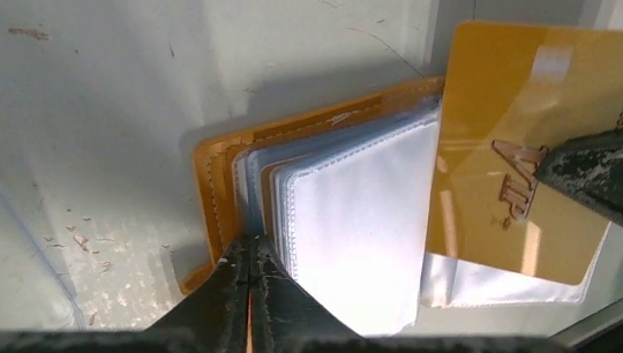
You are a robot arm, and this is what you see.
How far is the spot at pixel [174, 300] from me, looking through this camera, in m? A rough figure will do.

Roughly 0.15 m.

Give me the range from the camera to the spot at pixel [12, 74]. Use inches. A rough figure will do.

Approximately 4 in.

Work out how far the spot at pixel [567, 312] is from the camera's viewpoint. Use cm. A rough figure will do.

The spot at pixel [567, 312] sits about 31 cm away.

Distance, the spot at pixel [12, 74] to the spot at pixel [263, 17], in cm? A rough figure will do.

~6 cm

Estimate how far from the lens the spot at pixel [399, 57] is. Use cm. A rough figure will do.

It's about 15 cm away.

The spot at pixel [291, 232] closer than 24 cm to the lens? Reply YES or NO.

YES

